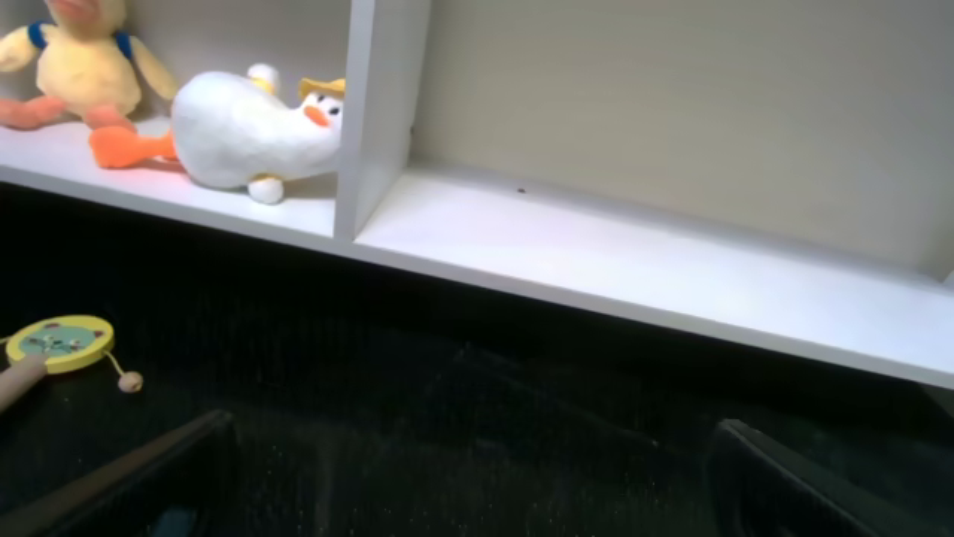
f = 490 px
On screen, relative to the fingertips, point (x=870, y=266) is higher.
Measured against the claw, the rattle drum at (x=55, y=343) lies left.
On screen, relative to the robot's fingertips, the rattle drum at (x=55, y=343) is higher.
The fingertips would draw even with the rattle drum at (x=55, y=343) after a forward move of 6 inches.
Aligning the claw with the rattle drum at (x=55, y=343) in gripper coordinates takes 10 inches to the left and 4 inches down.
